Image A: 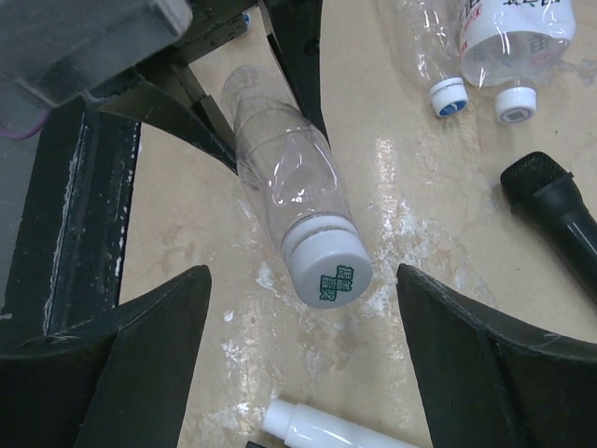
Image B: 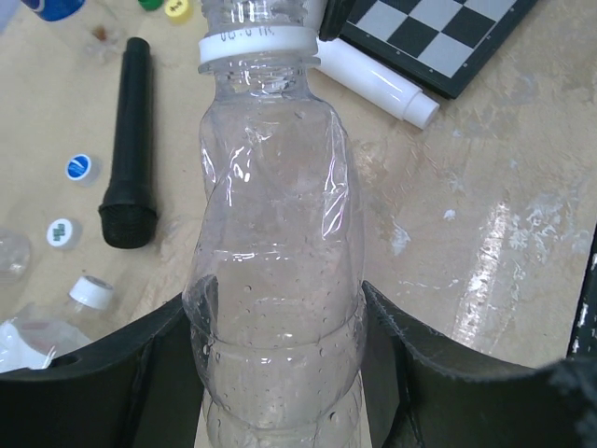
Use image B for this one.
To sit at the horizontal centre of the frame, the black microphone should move right.
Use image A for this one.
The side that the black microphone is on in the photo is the right.
